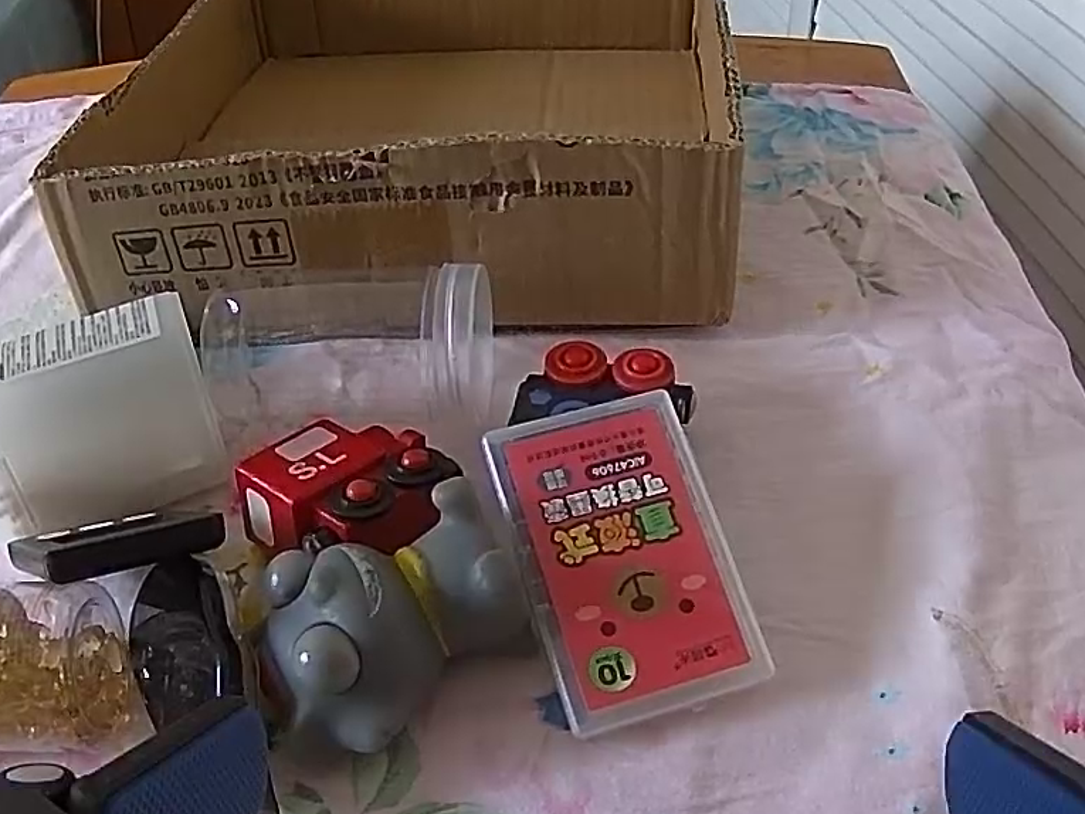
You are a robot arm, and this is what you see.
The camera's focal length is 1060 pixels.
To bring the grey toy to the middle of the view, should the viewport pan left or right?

left

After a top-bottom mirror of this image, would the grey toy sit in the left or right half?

left

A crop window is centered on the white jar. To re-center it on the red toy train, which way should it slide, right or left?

right

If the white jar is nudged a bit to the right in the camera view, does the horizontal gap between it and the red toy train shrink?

yes

